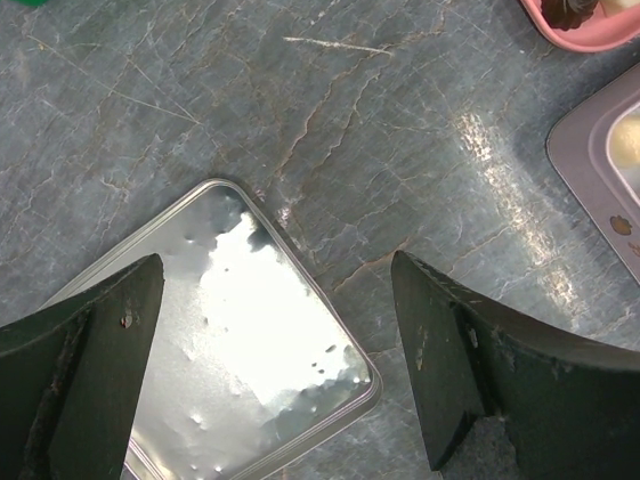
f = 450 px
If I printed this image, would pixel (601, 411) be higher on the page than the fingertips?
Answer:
No.
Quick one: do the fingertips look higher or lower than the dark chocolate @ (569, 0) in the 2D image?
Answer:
The fingertips are lower in the 2D image.
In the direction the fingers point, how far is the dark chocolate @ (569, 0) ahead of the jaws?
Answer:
16.0 cm forward.
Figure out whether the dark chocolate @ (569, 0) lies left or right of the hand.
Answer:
The dark chocolate @ (569, 0)? right.
